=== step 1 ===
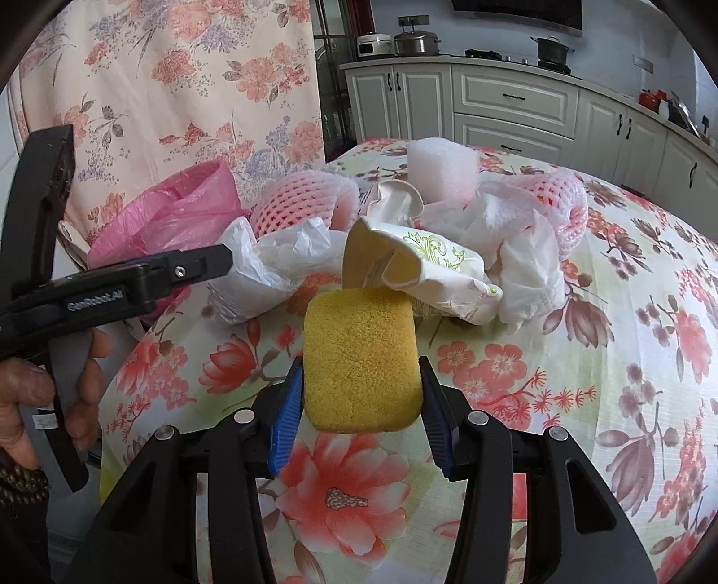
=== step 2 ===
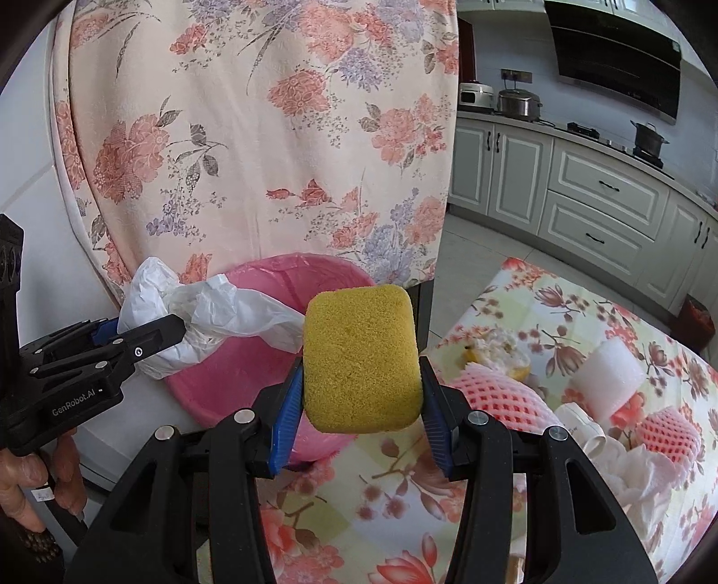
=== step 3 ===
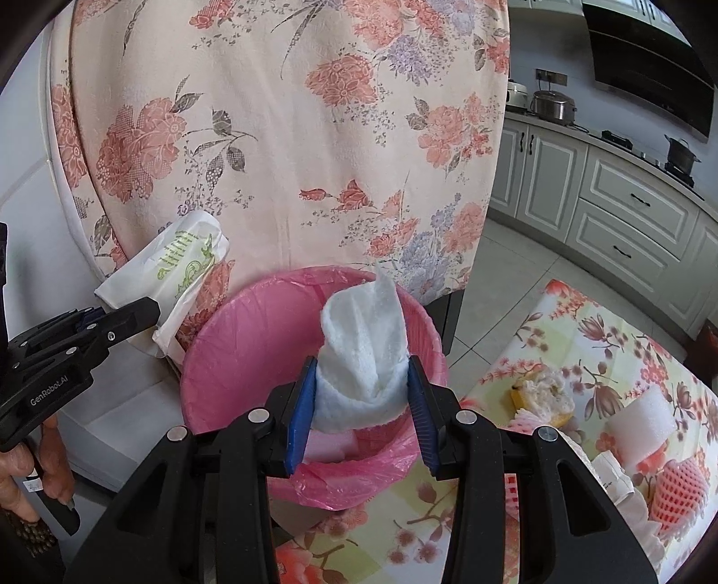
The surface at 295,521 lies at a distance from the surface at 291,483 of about 11.2cm.
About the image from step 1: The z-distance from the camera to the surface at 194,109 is 35.9cm.
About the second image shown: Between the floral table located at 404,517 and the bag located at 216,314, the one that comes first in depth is the bag.
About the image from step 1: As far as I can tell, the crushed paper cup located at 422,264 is 11.0cm from the camera.
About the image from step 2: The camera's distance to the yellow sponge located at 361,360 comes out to 10.8cm.
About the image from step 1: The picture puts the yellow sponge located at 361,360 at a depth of 11.0cm.
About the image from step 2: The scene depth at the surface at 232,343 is 35.5cm.
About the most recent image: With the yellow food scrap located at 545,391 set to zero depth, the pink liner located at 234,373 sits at 7.6cm.
